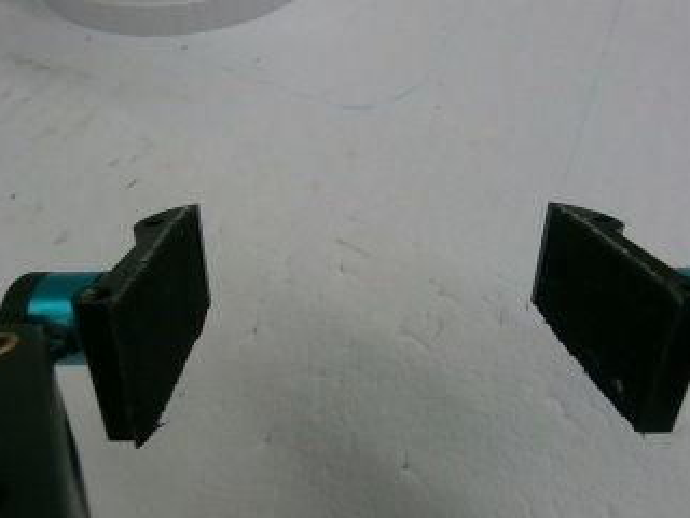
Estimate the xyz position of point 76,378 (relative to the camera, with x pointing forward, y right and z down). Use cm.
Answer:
(12.9, -7.6, 3.4)

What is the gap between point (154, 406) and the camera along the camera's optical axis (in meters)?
0.082

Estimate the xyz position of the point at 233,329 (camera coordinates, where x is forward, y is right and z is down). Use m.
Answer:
(0.146, -0.035, 0.022)

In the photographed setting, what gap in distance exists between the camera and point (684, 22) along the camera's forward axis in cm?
24.5

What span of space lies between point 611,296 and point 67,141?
201mm

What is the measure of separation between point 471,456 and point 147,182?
147mm

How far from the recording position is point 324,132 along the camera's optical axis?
7.68 inches

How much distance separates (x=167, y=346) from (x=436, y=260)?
0.327 feet

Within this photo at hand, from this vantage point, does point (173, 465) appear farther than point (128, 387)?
Yes

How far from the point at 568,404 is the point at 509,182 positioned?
8.5cm

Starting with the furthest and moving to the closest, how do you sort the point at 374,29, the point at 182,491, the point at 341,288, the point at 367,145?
the point at 374,29
the point at 367,145
the point at 341,288
the point at 182,491

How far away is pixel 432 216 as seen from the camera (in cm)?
17.2

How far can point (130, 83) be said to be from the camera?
0.211 metres

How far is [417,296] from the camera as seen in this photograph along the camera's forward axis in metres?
0.154

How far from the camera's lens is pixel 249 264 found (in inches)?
6.27

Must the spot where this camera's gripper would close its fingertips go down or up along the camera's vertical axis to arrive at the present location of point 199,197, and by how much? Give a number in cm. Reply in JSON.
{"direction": "up", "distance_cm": 3.0}

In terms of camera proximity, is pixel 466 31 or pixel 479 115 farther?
pixel 466 31

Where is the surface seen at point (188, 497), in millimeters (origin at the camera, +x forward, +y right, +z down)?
(120, -41, 62)

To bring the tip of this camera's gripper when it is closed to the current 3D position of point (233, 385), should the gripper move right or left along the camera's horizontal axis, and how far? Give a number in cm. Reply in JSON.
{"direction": "left", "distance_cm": 3.9}

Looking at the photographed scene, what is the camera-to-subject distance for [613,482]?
0.125 meters

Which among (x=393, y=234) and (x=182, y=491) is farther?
(x=393, y=234)

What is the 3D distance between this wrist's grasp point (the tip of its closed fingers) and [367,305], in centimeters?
4.0

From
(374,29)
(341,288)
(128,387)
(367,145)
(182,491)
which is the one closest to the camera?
(128,387)

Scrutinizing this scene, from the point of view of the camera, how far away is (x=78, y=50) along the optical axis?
0.224m

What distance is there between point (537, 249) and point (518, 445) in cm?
6.8

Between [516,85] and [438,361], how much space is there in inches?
5.55

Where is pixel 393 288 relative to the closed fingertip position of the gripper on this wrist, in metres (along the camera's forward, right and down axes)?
(0.043, 0.010, 0.003)
